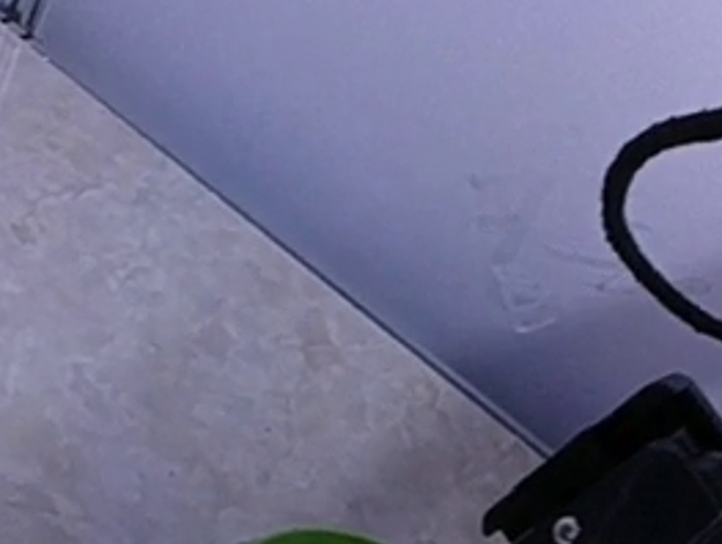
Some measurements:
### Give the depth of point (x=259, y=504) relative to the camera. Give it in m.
0.511 m

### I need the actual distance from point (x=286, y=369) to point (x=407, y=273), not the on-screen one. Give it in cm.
19.6 cm

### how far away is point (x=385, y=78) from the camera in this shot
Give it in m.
0.740 m

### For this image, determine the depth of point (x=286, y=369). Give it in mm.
614 mm

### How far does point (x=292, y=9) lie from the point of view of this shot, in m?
0.758 m

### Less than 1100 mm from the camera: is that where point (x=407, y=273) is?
yes

